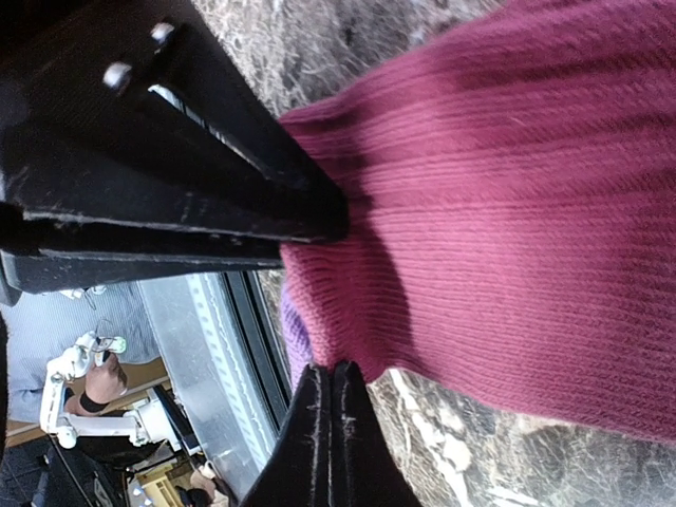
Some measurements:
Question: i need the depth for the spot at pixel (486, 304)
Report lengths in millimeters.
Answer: Approx. 65 millimeters.

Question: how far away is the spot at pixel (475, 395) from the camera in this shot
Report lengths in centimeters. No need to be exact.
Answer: Approx. 7 centimeters.

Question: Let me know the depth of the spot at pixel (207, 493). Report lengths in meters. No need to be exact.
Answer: Approx. 0.52 meters.

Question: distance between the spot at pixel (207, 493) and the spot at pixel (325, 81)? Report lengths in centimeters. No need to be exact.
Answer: Approx. 66 centimeters.

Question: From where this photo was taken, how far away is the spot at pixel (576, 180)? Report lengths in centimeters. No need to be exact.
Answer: Approx. 5 centimeters.

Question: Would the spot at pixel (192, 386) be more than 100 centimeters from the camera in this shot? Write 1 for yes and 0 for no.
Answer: 0

